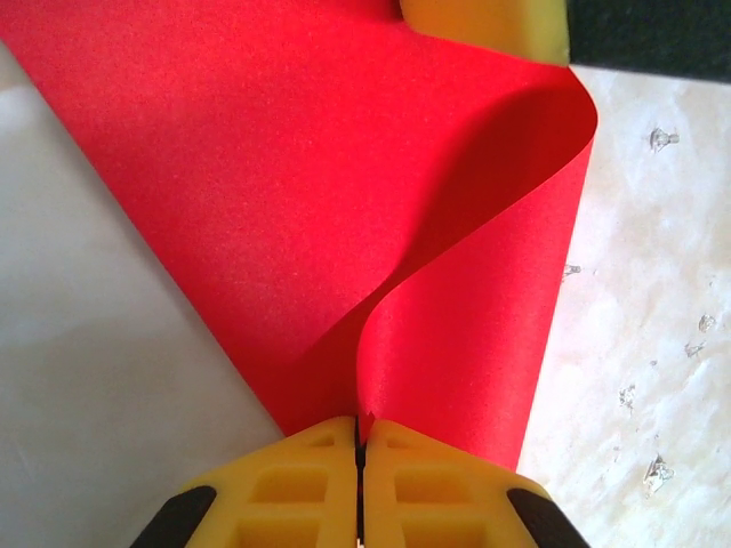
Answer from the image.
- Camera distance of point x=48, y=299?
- about 2.6 inches
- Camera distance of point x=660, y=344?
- about 5.7 inches
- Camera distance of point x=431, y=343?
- about 3.8 inches
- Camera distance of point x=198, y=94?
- about 2.8 inches
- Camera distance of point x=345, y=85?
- about 3.2 inches
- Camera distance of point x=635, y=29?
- about 2.0 inches
